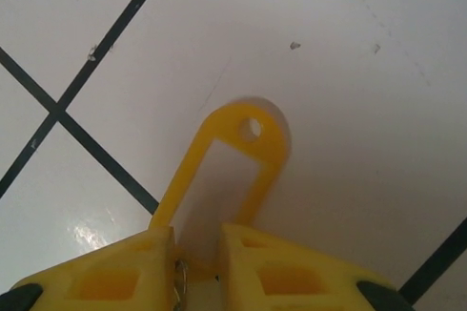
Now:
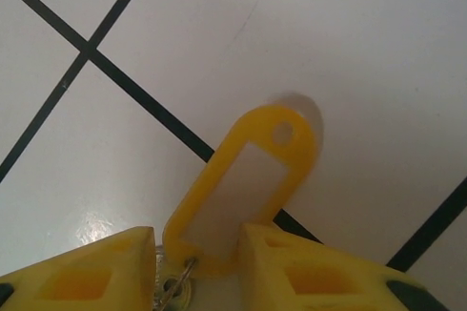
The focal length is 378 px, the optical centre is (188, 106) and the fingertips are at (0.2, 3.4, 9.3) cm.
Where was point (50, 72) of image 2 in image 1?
[19, 131]
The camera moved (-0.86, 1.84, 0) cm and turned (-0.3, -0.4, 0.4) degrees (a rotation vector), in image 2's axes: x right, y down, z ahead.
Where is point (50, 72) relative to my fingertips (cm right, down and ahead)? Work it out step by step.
In image 1: (19, 131)
Lens distortion: small
Without the rotation = (19, 131) rotated by (0.3, 0.4, -0.4) degrees = (22, 130)
Disparity in y = 130 - 72 = 58 px
Pixels from centre = 130 - 106 = 24 px
Depth = (focal length * move down - pixels from centre * move ahead) / disparity = (378 * 1.84 - 24 * 0) / 58 = (695.52 - 0) / 58 = 695.52 / 58 = 12.0 cm
Right of the camera = (x - centre x) * depth / focal length = (50 - 188) * 12.0 / 378 = -4.4 cm
Down from the camera = (y - centre y) * depth / focal length = (72 - 106) * 12.0 / 378 = -1.1 cm
From the fingertips = (right, down, depth) - fingertips = (-4.4, -1.1, 12.0) - (0.2, 3.4, 9.3) = (-4.6, -4.5, 2.7) cm
Between the fingers? no
